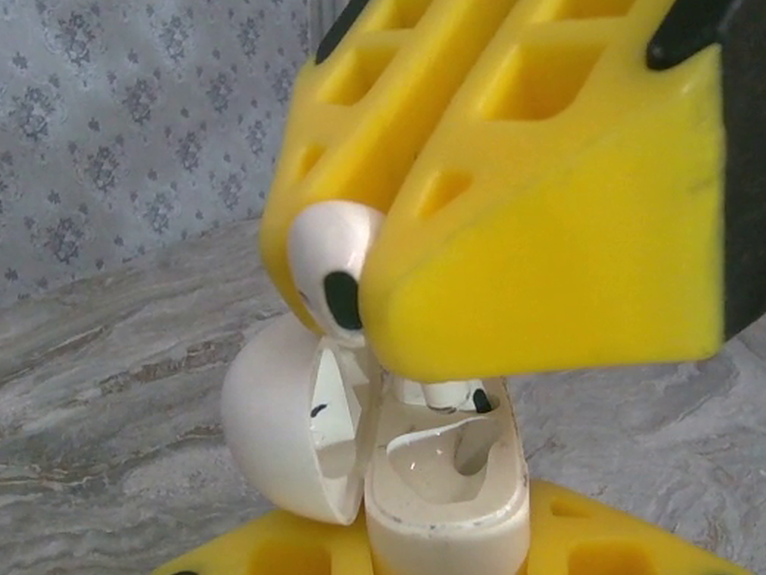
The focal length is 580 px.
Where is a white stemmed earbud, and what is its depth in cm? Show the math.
Pixel: (324, 255)
Edges: (320, 325), (339, 201)
Size in pixels = √((339 - 320)² + (325 - 201)²) = 125 px
Real size ≈ 1.3 cm
Depth = focal length × real size / size in pixels = 580 × 1.3 / 125 = 6.0 cm
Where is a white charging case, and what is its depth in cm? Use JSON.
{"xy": [450, 534], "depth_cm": 6.1}
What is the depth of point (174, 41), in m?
0.663
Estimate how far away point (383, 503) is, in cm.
6.5
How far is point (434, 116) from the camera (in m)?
0.074
